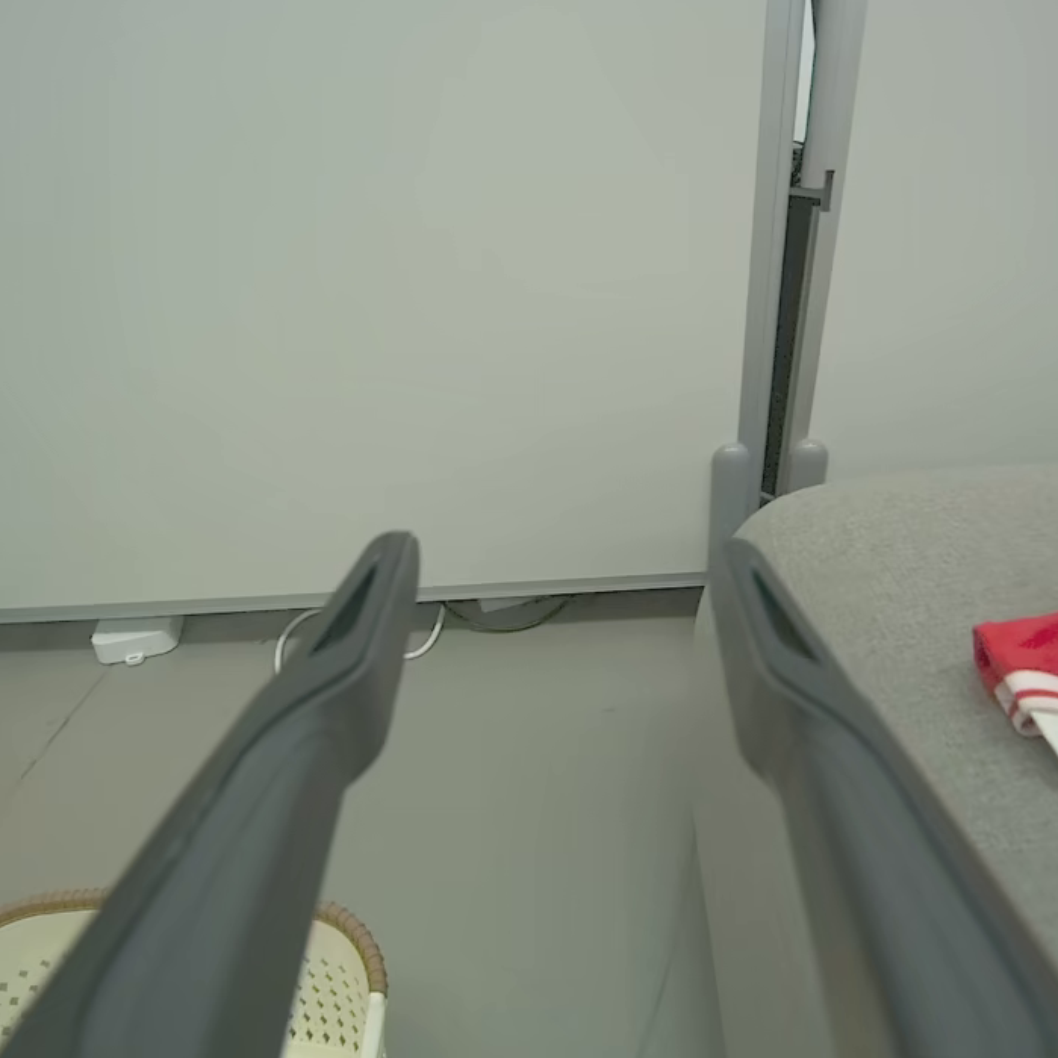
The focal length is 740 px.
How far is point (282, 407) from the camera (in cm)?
73.3
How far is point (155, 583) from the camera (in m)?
0.839
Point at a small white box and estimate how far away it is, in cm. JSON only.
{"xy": [130, 641], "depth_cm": 87.8}
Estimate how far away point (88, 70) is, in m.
0.577
